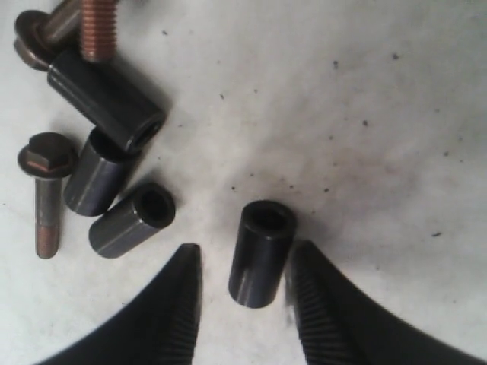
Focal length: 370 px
Query: Sanity check: how long is the sleeve really in m? Round it.
Result: 0.04 m.
Query: Judging by the image, how wide do you think the sleeve is in m? Round it.
Result: 0.02 m.
Query: Estimate depth: the bolt. Measure in m. Round it.
Result: 0.15 m.
Query: Estimate, in the real 3D scene, the distance from the bolt located at (46, 191) to the sleeve located at (260, 253). Measure in m. Round it.
Result: 0.09 m.
